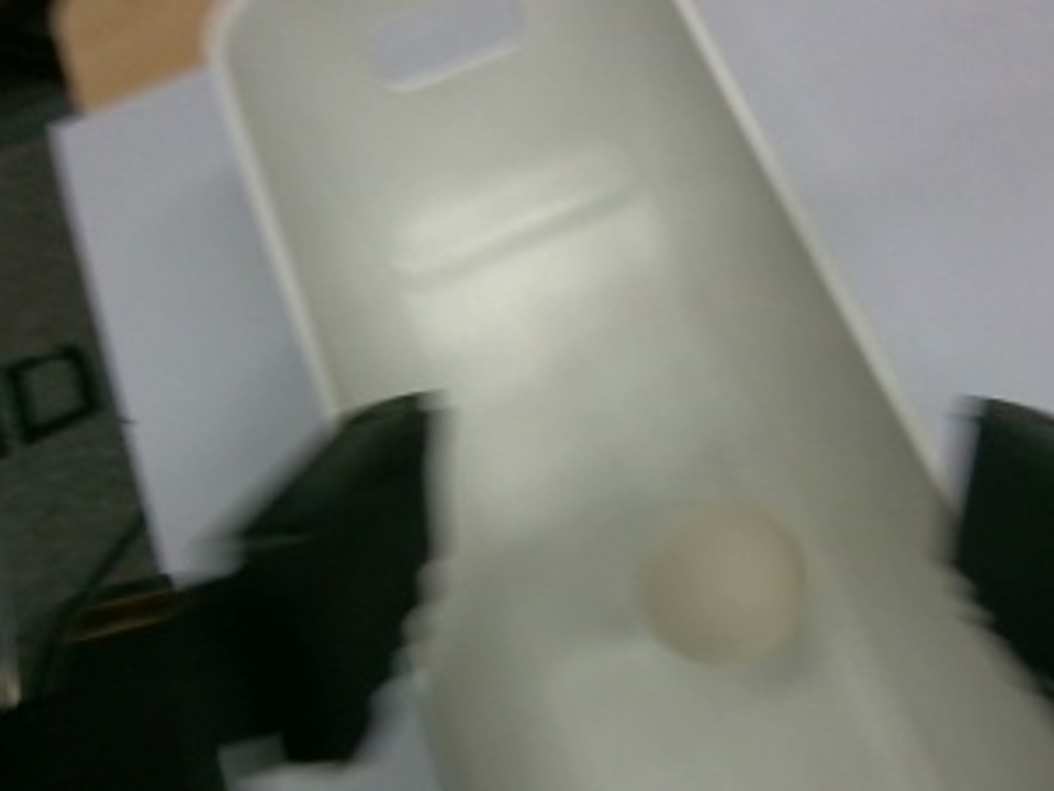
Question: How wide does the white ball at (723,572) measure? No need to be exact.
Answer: 5cm

